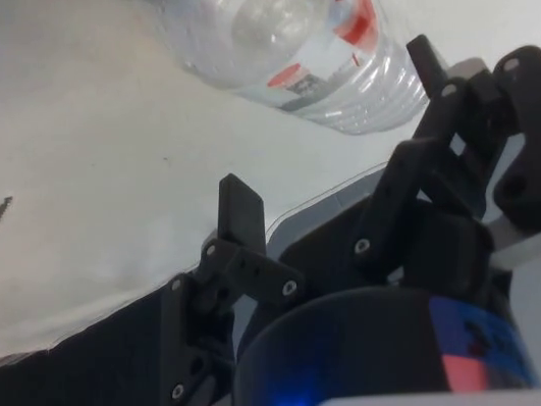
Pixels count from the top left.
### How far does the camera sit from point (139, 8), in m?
About 0.255 meters from the camera.

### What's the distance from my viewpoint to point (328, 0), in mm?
I'd say 207 millimeters.

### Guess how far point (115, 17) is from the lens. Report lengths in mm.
I'd estimate 254 millimeters.

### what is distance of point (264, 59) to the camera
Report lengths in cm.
Point (264, 59) sits about 20.9 centimeters away.

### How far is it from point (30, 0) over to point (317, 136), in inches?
About 12.3 inches apart.

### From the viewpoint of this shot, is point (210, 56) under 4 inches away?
No.

